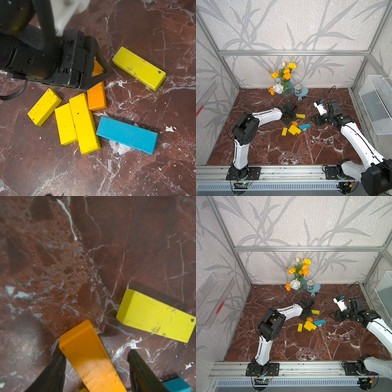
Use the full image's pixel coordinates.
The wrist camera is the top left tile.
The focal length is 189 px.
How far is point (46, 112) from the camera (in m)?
0.337
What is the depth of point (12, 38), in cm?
18.8
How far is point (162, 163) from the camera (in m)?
0.270
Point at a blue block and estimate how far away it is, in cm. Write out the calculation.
Location: (126, 134)
Edge pixels: (98, 125), (156, 144)
Span in the image = √((156 - 98)² + (144 - 125)²) = 61 px
Actual span ≈ 9.0 cm
Depth = focal length · actual span / span in the image = 189 · 9.0 / 61 = 27.9 cm
